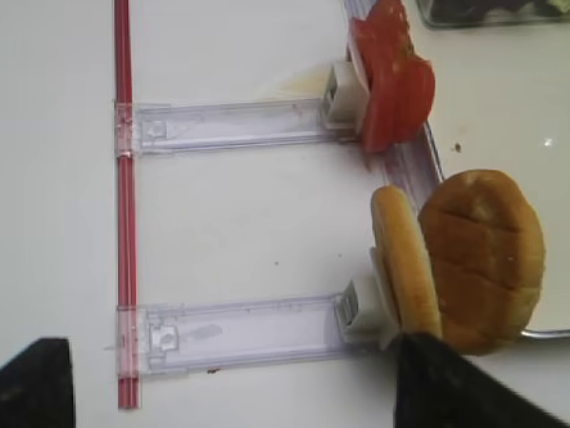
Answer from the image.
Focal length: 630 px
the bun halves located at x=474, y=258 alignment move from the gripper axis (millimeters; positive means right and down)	(113, 47)
